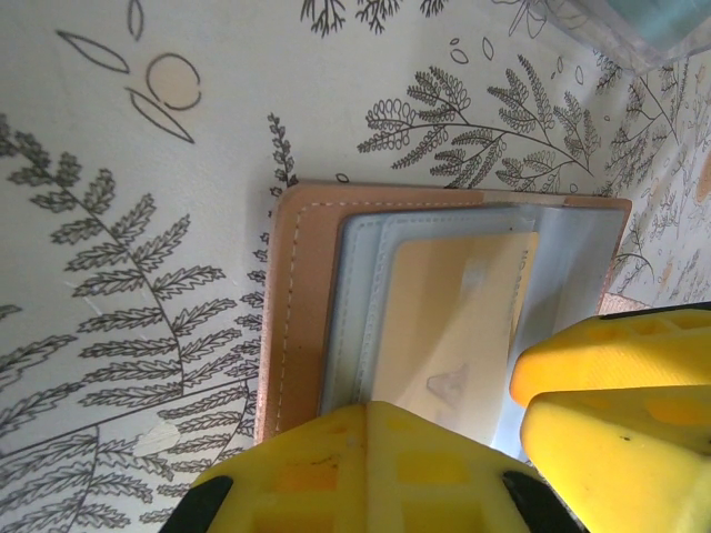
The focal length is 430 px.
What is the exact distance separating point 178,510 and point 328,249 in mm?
46

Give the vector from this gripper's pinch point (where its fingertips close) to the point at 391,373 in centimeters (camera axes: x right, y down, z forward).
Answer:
(0.5, -1.0, 0.3)

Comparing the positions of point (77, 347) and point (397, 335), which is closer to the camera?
point (77, 347)

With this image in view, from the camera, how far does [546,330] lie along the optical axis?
0.157 m

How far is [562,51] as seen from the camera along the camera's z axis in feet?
0.391

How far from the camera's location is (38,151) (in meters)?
0.052

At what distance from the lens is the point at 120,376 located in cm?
6.7

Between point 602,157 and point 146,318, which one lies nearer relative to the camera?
point 146,318

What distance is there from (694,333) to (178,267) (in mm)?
131

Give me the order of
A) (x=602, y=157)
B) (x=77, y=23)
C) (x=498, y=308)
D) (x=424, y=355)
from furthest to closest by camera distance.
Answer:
(x=602, y=157) > (x=498, y=308) > (x=424, y=355) > (x=77, y=23)

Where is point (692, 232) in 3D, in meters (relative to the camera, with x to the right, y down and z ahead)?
(0.221, -0.023, 0.284)

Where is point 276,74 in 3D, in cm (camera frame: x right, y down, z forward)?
(-1.3, -3.1, 6.9)

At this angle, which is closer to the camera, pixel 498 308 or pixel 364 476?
pixel 364 476

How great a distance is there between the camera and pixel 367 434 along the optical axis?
76 mm

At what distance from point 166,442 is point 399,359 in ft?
0.162

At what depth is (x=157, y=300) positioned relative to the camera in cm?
6.7

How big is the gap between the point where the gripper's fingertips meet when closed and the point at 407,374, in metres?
0.015

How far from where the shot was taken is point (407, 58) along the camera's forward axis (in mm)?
85

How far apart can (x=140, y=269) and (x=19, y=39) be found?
0.031m

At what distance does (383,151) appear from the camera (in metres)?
0.088

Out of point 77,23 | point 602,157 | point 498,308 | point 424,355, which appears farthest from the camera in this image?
point 602,157

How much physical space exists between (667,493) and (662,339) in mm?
53

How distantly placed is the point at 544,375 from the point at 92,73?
12.7cm

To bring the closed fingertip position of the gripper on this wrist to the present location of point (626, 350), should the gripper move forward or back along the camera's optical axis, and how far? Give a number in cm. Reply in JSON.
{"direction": "forward", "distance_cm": 2.5}

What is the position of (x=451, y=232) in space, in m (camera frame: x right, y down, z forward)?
(0.021, -0.008, 0.098)

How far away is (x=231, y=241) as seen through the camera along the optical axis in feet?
0.237

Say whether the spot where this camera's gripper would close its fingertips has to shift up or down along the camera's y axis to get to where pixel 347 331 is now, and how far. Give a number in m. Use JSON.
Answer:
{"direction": "up", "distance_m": 0.022}
